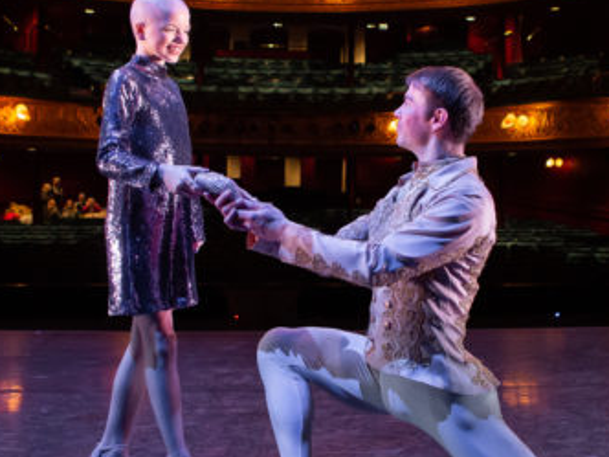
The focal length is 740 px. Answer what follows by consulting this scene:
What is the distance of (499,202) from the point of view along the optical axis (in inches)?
746

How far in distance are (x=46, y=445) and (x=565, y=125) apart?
15097 mm

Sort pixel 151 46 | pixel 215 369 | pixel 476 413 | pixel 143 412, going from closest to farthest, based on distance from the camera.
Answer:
pixel 476 413 < pixel 151 46 < pixel 143 412 < pixel 215 369

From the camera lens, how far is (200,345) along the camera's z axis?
583cm

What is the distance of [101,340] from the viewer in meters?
6.19

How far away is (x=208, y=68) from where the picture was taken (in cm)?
2046

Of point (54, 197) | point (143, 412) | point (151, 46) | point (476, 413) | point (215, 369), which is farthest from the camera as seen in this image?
point (54, 197)

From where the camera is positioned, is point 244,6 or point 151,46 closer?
point 151,46

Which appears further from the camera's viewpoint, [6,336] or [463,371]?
[6,336]

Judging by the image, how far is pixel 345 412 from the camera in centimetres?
351

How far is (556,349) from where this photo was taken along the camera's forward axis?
5.62 m

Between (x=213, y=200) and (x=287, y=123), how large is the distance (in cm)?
1659

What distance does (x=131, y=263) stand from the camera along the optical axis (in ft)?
7.05

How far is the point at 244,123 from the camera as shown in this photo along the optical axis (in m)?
18.1

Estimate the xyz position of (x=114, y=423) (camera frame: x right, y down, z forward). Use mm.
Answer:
(-583, 597, 2291)

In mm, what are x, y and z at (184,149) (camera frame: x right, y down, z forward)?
(-378, -248, 2343)

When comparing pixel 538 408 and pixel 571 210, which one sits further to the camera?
pixel 571 210

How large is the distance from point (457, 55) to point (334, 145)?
16.6 ft

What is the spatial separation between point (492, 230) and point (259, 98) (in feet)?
55.3

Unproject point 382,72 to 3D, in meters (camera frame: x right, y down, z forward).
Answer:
(2.14, -4.27, 20.37)

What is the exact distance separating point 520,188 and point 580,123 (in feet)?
12.9

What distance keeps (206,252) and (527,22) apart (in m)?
14.2

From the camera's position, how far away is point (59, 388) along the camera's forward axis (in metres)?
4.03
